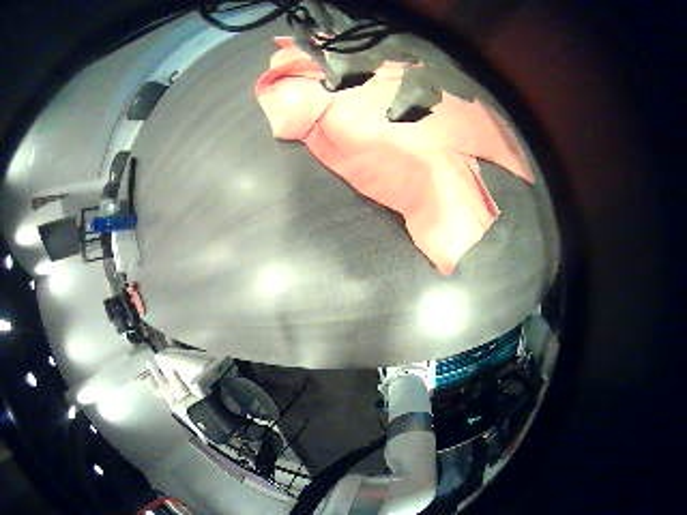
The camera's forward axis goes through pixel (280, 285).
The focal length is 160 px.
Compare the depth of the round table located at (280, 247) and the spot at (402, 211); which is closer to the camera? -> spot at (402, 211)
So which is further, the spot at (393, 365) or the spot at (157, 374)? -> spot at (157, 374)
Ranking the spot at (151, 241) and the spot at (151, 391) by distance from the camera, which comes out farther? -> spot at (151, 391)
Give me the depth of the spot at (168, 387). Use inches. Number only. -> 82.0
